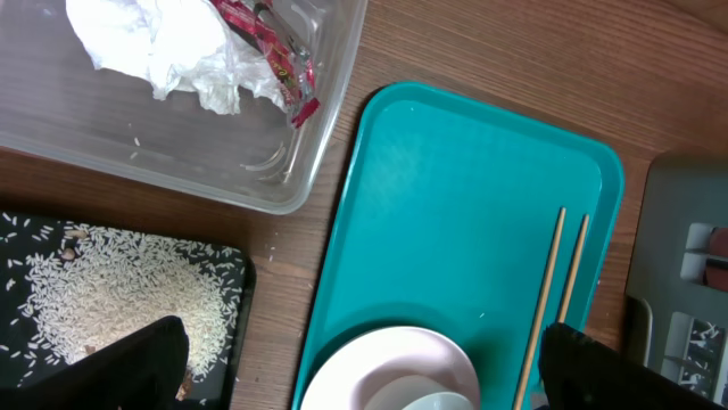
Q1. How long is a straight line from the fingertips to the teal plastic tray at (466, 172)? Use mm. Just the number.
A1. 306

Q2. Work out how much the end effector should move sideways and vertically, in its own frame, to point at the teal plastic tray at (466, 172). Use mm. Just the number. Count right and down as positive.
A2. (103, 62)

